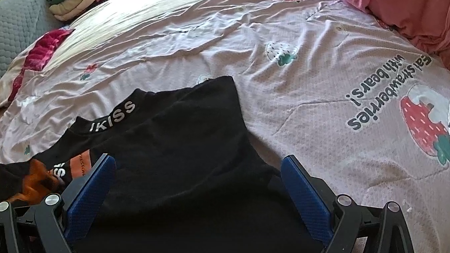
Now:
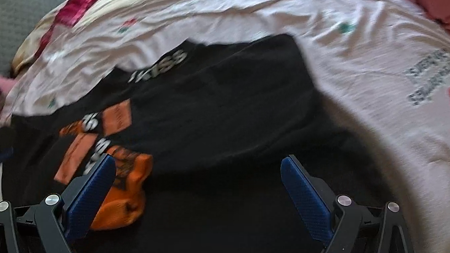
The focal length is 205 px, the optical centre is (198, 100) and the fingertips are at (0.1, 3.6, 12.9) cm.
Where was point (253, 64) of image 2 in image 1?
[191, 111]
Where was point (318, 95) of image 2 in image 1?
[248, 137]
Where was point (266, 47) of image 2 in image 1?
[203, 93]
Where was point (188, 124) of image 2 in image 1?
[137, 171]
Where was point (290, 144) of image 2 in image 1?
[218, 187]
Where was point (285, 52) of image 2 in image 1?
[221, 96]
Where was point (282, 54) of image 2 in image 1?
[218, 98]
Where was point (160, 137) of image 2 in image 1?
[117, 182]
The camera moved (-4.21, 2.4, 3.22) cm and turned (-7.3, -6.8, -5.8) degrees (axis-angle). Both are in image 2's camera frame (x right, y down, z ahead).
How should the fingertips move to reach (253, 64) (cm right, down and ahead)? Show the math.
Match in image 1: (191, 111)
Lens distortion: too large to triangulate
Depth ≈ 22.4 cm
Right of the camera ≈ 6.2 cm
Down from the camera ≈ -4.0 cm
Offset = (right, down, depth) - fingertips = (6.2, -4.0, 22.4) - (0.1, 3.6, 12.9) = (6.1, -7.6, 9.5) cm
Between the fingers? no
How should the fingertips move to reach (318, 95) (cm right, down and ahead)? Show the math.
Match in image 1: (248, 137)
Lens distortion: too large to triangulate
Depth ≈ 17.2 cm
Right of the camera ≈ 11.5 cm
Down from the camera ≈ -0.4 cm
Offset = (right, down, depth) - fingertips = (11.5, -0.4, 17.2) - (0.1, 3.6, 12.9) = (11.4, -4.0, 4.3) cm
Between the fingers? no
